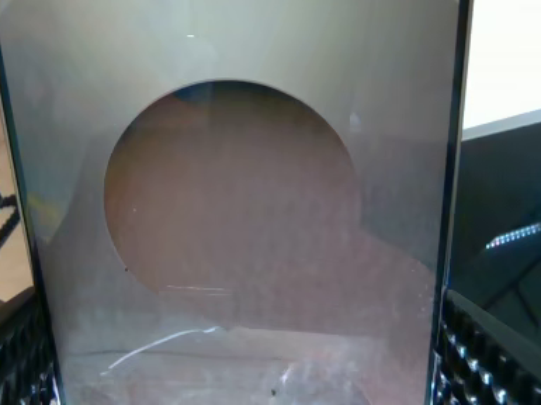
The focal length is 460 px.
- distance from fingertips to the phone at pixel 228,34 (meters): 0.057
